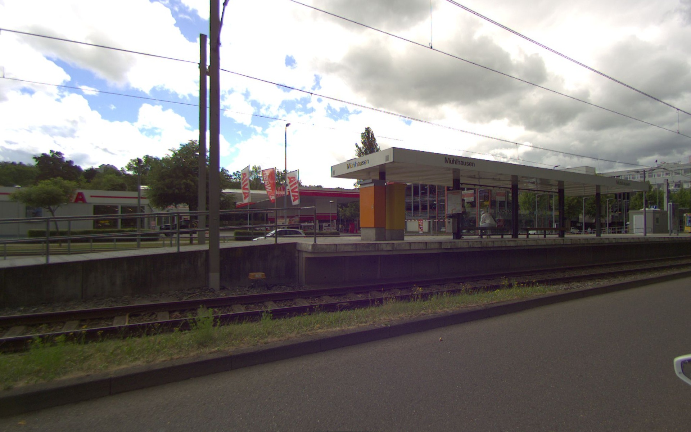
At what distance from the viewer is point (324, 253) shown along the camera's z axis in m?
9.00

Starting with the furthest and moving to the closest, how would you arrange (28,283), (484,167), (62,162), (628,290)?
(62,162)
(484,167)
(628,290)
(28,283)

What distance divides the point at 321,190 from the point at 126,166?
4869 centimetres

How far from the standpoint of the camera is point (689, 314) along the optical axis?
5.82 metres

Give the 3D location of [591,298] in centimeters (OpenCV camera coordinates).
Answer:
(471, 148, 687)

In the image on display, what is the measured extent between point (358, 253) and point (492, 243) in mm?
5076

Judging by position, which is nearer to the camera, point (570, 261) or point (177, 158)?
point (570, 261)

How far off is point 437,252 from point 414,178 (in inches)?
164

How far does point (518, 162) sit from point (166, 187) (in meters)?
22.5

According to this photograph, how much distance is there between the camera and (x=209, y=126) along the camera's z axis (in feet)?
27.0

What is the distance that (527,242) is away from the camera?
13198mm

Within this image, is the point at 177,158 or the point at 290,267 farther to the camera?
the point at 177,158

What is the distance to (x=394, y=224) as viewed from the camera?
12.4 metres

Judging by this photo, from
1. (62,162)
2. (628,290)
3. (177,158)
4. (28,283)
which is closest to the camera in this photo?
(28,283)

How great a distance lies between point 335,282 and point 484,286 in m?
3.78

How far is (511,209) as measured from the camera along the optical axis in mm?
16345

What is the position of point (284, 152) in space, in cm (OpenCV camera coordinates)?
(-560, -560, 3096)

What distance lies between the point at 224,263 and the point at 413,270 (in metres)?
5.69

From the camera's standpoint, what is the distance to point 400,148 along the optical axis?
10.6 metres

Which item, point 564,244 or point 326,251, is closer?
point 326,251

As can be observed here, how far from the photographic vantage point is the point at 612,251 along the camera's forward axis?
17715 mm

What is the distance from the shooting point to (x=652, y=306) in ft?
20.6

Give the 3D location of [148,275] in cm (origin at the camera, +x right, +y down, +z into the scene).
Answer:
(-447, 121, 791)
